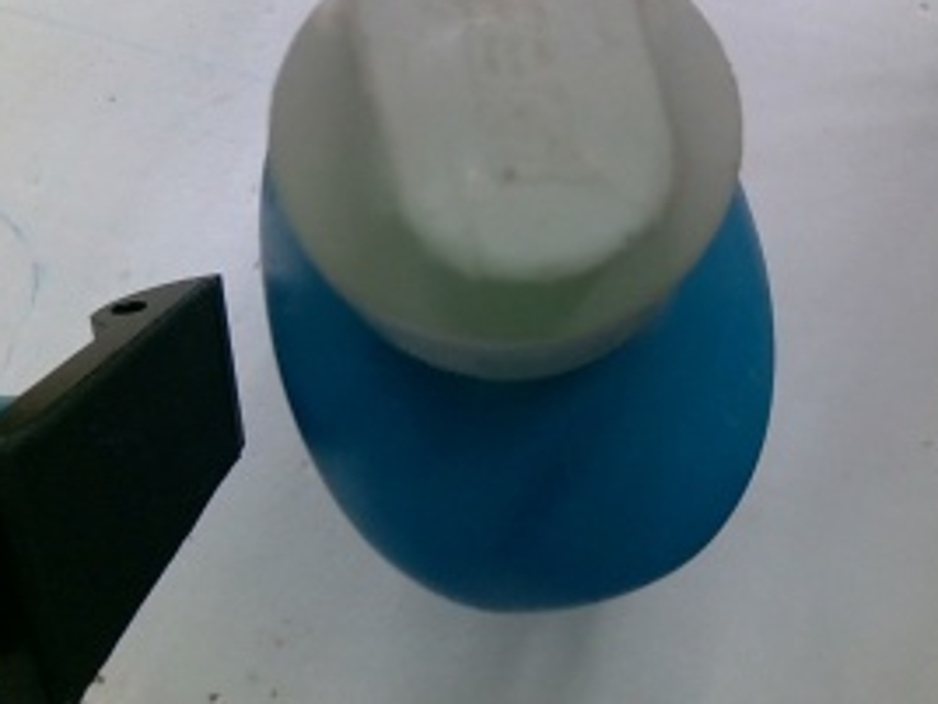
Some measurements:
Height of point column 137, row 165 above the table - 0.0 cm
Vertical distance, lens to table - 23.9 cm
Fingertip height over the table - 13.0 cm
